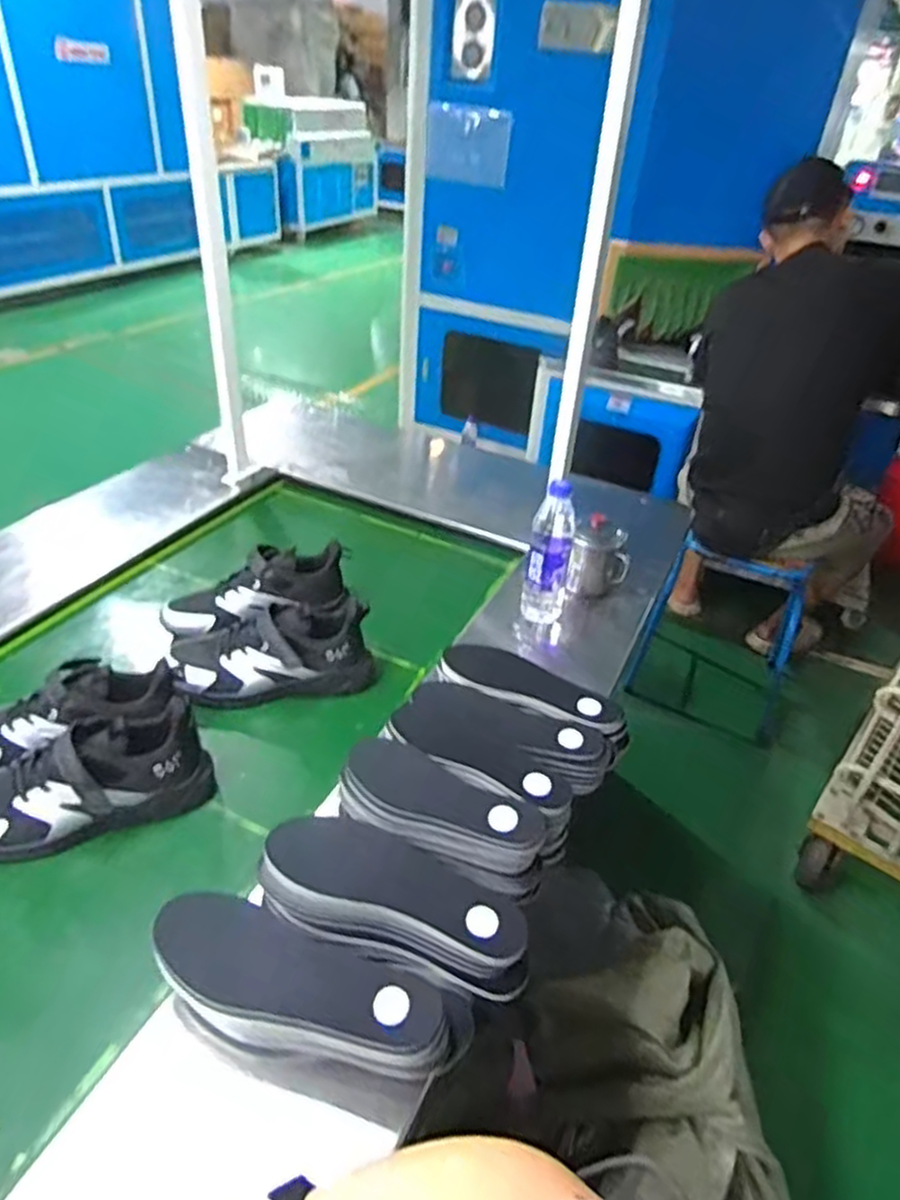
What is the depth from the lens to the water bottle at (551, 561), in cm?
106.1
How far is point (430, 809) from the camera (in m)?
0.712
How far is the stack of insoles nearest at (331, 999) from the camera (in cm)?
62.0
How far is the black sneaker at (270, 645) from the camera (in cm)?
96.8
